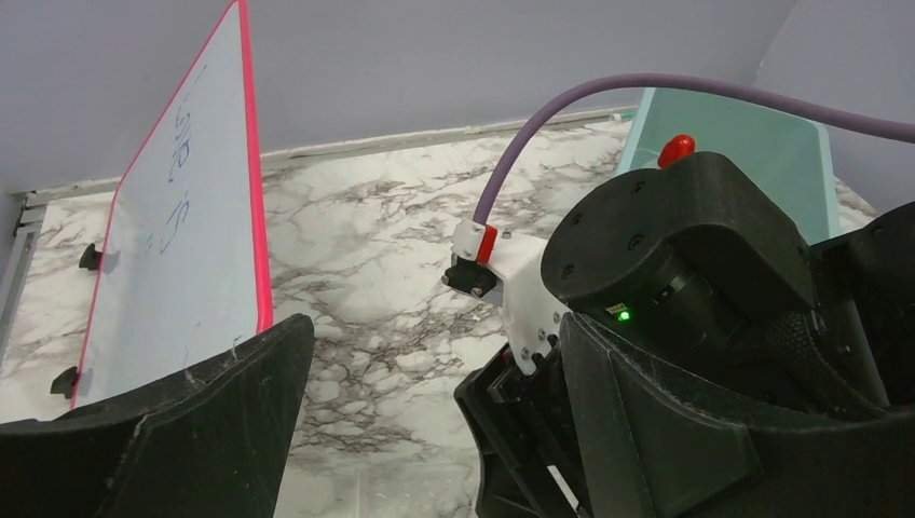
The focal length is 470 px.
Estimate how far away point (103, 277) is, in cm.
47.6
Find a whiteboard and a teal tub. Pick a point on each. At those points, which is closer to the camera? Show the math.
Whiteboard: at (182, 301), depth ≈ 29.5 cm
Teal tub: at (773, 142), depth ≈ 59.3 cm
Comparison: 29.5 < 59.3
Answer: whiteboard
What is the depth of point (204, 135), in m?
0.378
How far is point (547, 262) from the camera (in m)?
0.181
